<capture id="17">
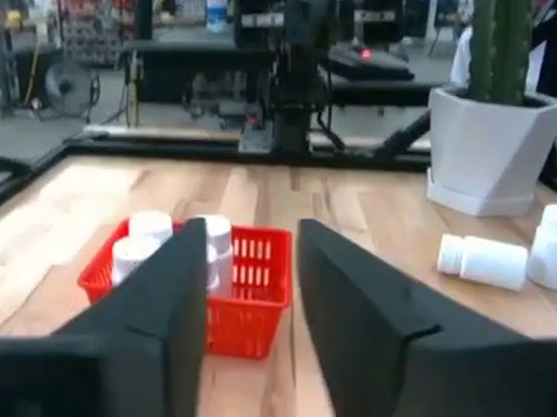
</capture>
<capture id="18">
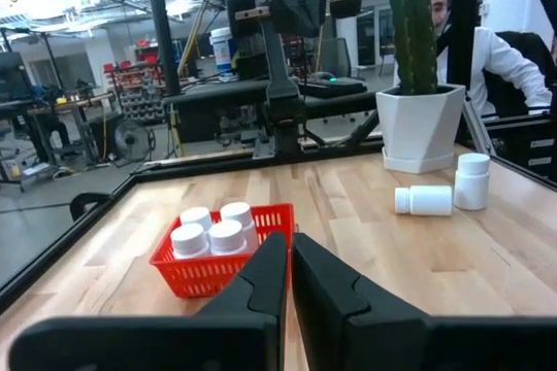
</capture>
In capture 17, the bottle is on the right.
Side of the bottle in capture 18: right.
